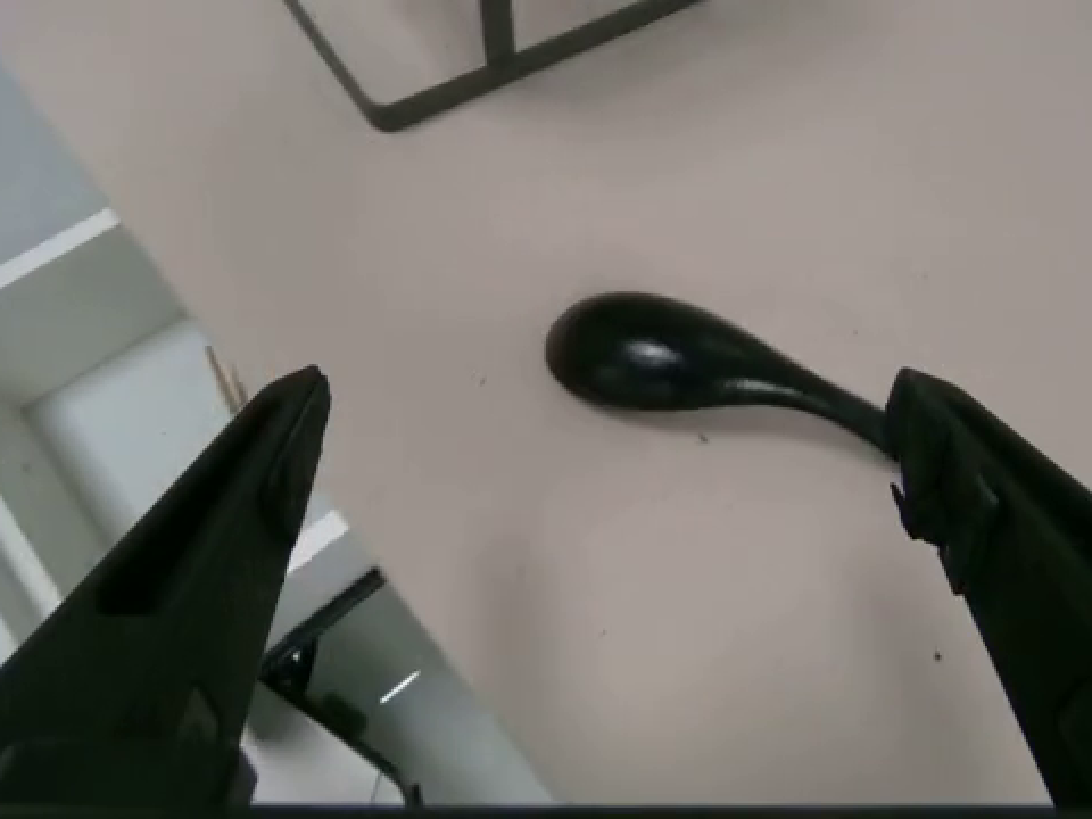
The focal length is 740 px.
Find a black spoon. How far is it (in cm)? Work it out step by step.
Pixel: (715, 376)
Edges: (546, 337), (832, 383)
Size in pixels = √((832 − 546)² + (383 − 337)²) = 290 px
True size ≈ 8.8 cm
Distance = focal length × true size / size in pixels = 740 × 8.8 / 290 = 22.5 cm
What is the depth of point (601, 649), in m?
0.211
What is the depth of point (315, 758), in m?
0.677
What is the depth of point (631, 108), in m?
0.287
